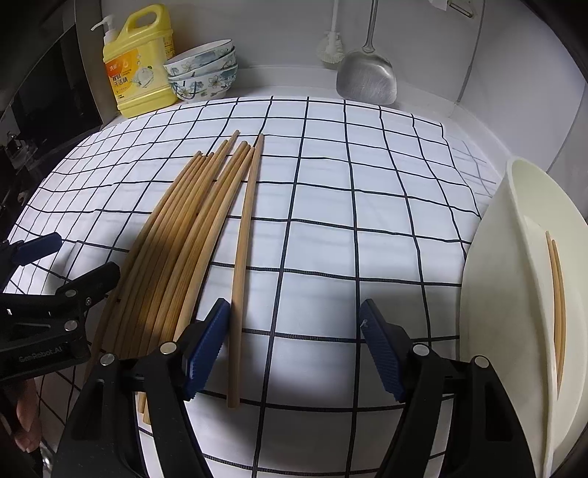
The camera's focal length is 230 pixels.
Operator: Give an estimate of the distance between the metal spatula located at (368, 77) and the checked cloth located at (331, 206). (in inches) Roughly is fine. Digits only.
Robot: 9
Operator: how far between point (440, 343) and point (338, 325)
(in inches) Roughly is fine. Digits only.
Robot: 3
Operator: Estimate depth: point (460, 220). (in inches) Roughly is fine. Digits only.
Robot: 6
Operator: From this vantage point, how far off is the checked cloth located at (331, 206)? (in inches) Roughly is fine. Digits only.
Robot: 6
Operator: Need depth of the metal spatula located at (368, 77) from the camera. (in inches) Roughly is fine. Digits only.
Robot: 9
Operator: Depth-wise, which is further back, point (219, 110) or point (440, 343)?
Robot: point (219, 110)
